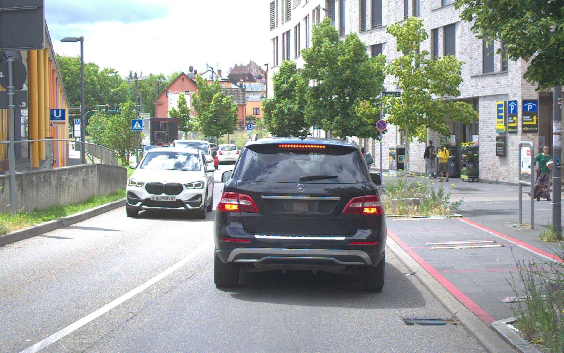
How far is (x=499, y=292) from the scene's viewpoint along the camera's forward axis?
36.8 feet

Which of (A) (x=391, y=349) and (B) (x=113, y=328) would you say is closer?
(A) (x=391, y=349)

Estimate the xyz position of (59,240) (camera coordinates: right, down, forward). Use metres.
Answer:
(-3.74, 1.13, 17.08)

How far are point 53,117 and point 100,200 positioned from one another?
57.5 feet

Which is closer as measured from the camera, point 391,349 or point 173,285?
point 391,349

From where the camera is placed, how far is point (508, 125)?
1588 inches

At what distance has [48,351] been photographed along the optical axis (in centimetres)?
784

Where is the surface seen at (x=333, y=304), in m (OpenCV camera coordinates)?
(0.57, 1.37, 10.64)

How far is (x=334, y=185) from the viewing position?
10385 mm

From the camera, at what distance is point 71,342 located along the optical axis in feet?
27.1

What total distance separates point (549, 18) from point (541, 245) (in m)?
8.93

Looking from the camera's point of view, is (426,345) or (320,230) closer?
(426,345)

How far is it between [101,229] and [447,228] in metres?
6.74

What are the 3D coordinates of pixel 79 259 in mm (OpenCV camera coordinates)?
(-2826, 1214, 14189)

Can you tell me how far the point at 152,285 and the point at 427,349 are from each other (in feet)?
14.6

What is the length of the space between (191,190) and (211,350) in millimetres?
14796

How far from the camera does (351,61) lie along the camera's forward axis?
1499 inches

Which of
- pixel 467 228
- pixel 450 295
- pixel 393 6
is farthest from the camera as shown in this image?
pixel 393 6

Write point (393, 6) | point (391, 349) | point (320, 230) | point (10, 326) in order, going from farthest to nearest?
point (393, 6) → point (320, 230) → point (10, 326) → point (391, 349)

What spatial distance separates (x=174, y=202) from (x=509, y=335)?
15.0m

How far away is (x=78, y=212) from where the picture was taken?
22531 mm

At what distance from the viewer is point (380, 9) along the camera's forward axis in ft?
186

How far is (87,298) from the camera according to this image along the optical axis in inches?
418
